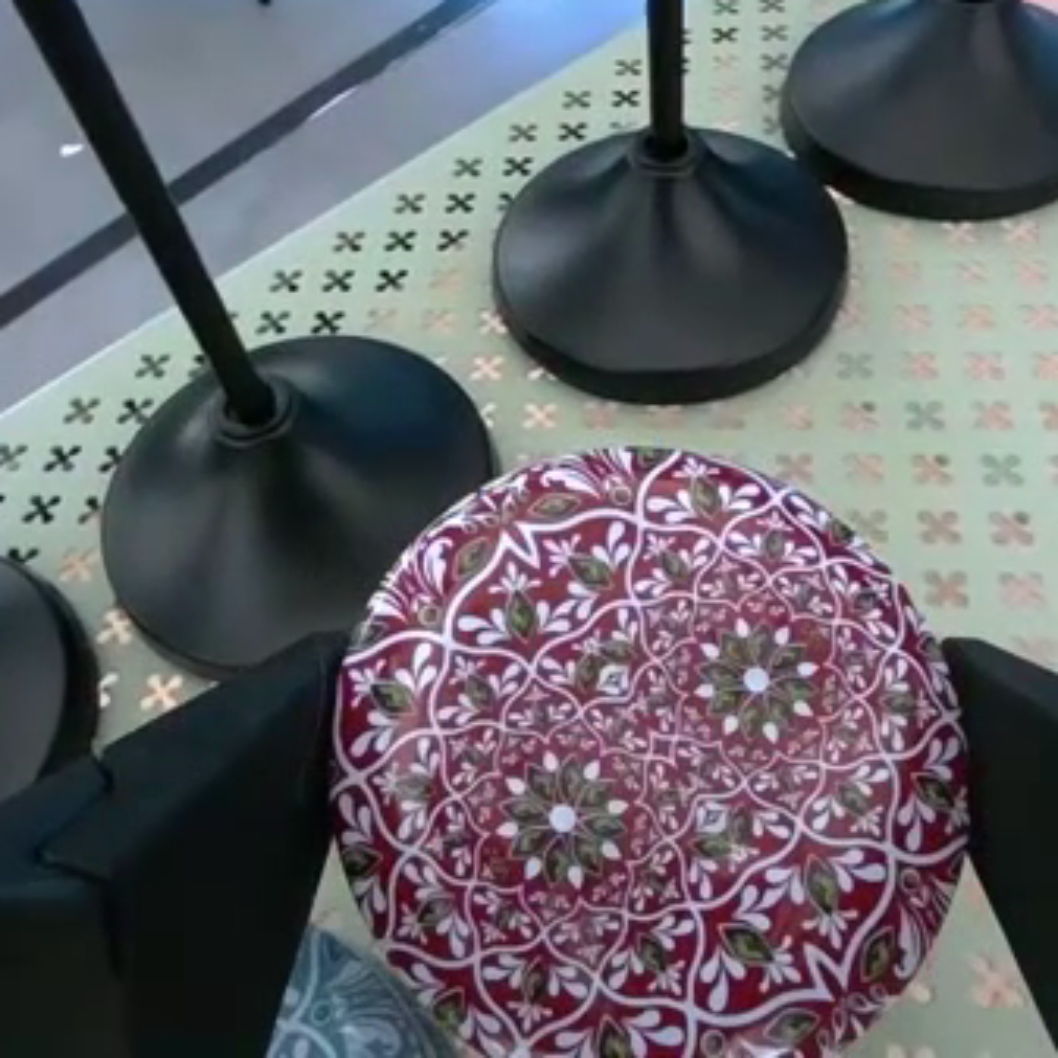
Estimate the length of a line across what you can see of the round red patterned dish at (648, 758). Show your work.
True span: about 5.8 cm
Edges: (334, 751), (965, 751)
Span in the image = 965 - 334 = 631 px
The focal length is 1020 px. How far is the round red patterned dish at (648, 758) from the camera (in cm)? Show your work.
Depth = focal length * true span / span in the image = 1020 * 5.8 / 631 = 9.4 cm
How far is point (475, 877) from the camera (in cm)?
8.9
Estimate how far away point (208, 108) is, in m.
1.889
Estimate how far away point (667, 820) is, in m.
0.089
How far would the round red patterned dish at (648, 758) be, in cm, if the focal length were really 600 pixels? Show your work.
Depth = focal length * true span / span in the image = 600 * 5.8 / 631 = 5.5 cm
